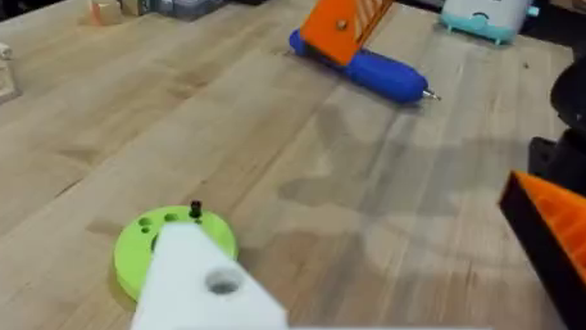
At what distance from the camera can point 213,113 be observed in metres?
0.521

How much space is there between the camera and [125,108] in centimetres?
50.7

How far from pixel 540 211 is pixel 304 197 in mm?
294

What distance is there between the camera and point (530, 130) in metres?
0.587

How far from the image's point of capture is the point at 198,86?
56.3 centimetres

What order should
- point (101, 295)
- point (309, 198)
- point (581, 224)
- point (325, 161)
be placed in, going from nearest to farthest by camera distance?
point (581, 224) → point (101, 295) → point (309, 198) → point (325, 161)

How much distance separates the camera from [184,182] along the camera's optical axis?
0.423m

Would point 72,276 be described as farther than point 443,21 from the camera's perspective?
No

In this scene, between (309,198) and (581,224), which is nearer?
(581,224)

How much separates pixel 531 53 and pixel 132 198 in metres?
0.705

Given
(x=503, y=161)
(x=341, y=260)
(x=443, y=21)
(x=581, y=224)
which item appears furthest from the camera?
(x=443, y=21)

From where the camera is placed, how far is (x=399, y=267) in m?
0.378

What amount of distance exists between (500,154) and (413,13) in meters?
0.444

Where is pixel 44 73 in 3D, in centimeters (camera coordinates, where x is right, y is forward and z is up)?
(-29.0, 54.2, 10.6)

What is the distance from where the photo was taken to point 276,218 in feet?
1.323

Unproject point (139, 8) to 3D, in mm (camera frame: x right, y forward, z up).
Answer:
(-231, 698, 234)

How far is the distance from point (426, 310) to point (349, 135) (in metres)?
0.226

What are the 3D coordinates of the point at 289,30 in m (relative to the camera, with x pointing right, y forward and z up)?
(-0.006, 0.742, 0.214)

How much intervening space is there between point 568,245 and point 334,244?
0.263m

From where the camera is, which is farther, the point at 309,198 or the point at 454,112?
the point at 454,112

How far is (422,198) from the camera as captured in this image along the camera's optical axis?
453 millimetres

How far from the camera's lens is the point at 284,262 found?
36.5 centimetres

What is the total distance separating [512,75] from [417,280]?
1.551 ft
